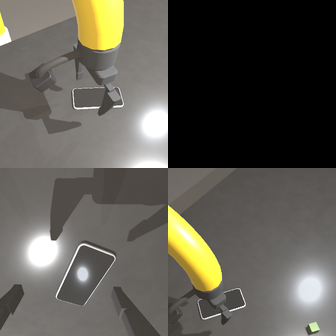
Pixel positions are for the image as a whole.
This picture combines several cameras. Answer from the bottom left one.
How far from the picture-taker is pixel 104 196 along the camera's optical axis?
153 millimetres

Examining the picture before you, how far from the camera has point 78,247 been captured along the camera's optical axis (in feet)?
0.59

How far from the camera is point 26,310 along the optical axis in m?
0.26

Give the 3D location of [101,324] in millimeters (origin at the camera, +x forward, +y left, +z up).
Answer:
(300, -48, -204)

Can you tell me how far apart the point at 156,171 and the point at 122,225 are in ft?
0.25

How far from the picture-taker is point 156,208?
0.546 ft

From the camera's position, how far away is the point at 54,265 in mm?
200

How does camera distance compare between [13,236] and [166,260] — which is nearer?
[13,236]

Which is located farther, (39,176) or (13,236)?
(13,236)

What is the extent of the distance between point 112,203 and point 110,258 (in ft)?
0.29

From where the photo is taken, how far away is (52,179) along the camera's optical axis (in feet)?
0.45

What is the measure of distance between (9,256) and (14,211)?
0.278 ft

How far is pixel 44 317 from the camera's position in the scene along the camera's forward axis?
0.27 m

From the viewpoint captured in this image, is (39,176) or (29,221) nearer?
(39,176)

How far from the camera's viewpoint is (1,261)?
0.19 meters

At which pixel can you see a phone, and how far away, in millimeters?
(84, 274), 204 millimeters

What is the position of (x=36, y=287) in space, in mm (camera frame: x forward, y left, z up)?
(224, 105, -78)

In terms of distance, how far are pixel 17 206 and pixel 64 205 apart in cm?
7.0
